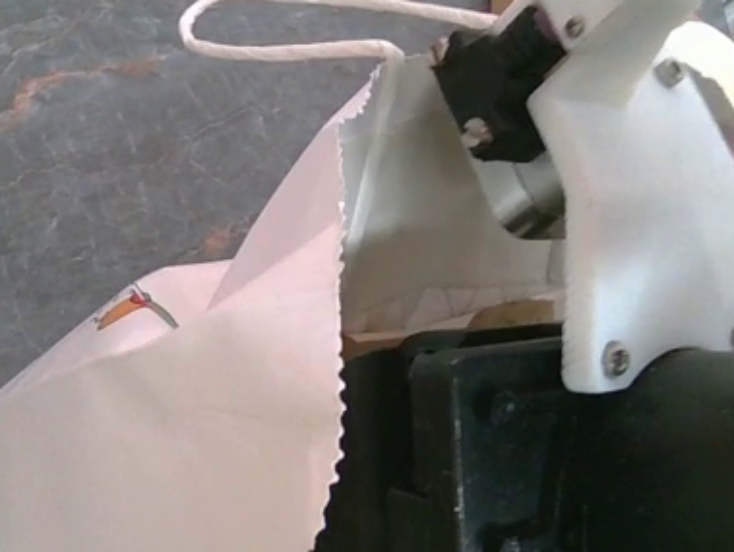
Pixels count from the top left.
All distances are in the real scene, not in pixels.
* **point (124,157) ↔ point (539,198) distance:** 27.6 centimetres
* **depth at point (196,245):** 38.3 centimetres
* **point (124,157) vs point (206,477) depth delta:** 25.6 centimetres
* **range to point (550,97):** 13.3 centimetres
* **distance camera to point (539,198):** 15.0 centimetres
